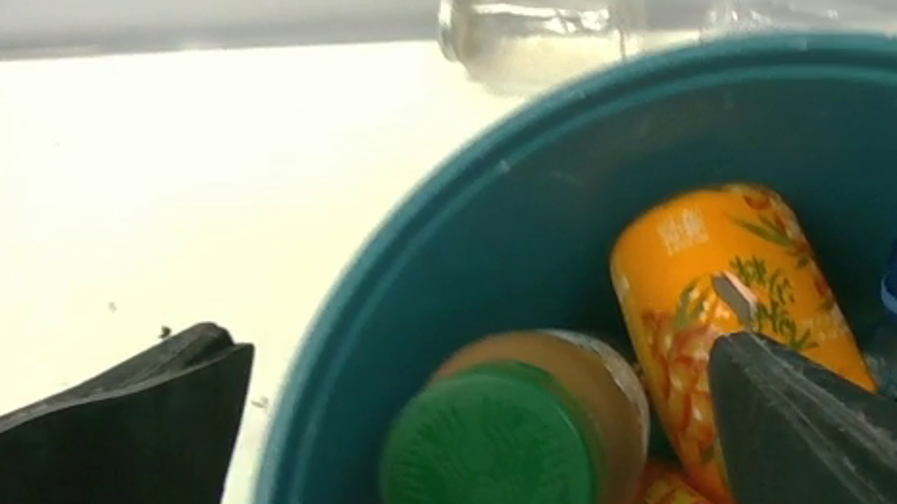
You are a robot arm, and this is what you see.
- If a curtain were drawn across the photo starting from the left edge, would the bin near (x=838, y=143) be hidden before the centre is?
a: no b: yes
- a
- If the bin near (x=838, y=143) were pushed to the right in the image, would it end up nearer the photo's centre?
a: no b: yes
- a
